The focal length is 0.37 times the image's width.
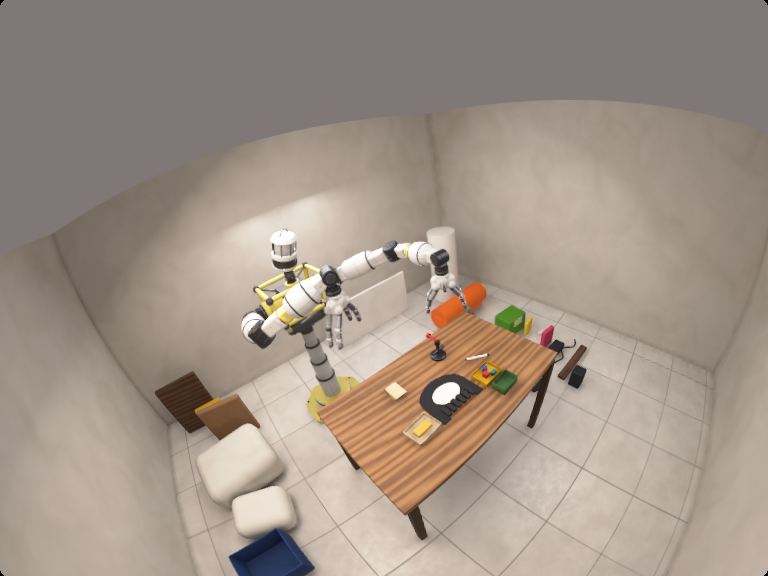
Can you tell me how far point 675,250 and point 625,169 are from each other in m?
0.89

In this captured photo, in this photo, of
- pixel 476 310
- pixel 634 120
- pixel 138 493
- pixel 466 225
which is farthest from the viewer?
pixel 466 225

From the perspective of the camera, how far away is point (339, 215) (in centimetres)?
309.0

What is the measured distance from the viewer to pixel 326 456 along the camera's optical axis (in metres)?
2.04

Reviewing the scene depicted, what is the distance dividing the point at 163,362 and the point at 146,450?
0.94m

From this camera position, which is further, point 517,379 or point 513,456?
point 513,456

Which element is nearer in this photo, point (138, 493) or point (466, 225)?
point (138, 493)

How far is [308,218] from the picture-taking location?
2.88m

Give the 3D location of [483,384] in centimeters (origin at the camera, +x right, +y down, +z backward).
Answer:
(55.8, 54.2, -148.7)

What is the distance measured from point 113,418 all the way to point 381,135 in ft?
12.98

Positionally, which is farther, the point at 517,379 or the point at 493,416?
the point at 517,379

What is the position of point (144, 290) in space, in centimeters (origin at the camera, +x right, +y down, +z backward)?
(-221.4, 2.3, -201.3)

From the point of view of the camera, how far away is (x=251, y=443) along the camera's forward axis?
6.192 ft

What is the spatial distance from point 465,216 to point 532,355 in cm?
254.9

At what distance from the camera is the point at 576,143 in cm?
209.6

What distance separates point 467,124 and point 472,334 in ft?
8.45

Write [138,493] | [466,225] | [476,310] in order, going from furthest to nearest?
1. [466,225]
2. [476,310]
3. [138,493]

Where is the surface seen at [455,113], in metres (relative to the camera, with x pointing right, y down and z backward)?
(0.885, -2.159, -3.033)

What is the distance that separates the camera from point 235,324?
2.70 metres

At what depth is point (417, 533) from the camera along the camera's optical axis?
49.53 inches

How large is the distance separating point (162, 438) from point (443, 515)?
9.161ft

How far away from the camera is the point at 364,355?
122.07 inches

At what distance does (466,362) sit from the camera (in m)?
1.68
